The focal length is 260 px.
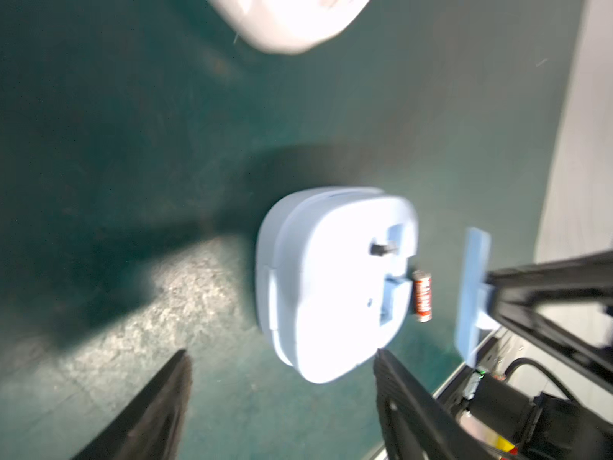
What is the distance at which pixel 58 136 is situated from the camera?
7.5 cm

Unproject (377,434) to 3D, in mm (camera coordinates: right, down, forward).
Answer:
(70, 191, 270)

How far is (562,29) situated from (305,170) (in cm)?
46.8

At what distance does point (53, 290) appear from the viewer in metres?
0.083

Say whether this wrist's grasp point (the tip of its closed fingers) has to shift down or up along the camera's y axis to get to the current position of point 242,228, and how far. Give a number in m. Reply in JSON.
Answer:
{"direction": "up", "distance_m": 0.049}

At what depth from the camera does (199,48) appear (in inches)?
3.76

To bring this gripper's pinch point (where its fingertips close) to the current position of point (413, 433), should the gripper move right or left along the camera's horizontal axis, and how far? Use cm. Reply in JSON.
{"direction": "right", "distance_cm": 3.9}

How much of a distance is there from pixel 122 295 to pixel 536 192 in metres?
0.579

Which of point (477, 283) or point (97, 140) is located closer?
point (97, 140)

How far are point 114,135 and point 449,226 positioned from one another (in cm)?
28.4

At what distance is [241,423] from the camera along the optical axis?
0.499 ft

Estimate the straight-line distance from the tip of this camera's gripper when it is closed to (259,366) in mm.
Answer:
65

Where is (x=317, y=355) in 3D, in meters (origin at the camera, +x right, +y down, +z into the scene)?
(0.004, 0.055, 0.122)

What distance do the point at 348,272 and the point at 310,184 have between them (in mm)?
50

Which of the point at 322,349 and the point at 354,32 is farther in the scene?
the point at 354,32

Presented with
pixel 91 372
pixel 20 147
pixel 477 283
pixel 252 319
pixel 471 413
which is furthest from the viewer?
pixel 471 413

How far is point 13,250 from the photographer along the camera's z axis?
2.92 inches

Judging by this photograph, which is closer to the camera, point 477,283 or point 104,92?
point 104,92

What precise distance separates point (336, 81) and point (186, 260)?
11.8cm

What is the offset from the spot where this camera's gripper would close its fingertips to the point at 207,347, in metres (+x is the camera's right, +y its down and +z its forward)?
(-0.042, 0.007, 0.031)

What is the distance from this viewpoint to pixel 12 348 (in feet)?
0.260

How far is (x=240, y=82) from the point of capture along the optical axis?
10.9 centimetres

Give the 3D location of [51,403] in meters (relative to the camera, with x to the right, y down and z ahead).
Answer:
(-0.096, 0.062, 0.090)

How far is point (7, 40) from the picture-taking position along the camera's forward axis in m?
0.064

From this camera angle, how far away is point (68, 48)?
72 millimetres

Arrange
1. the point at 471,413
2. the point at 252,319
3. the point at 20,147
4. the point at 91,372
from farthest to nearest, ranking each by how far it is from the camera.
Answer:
the point at 471,413, the point at 252,319, the point at 91,372, the point at 20,147

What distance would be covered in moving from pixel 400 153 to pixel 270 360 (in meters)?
0.160
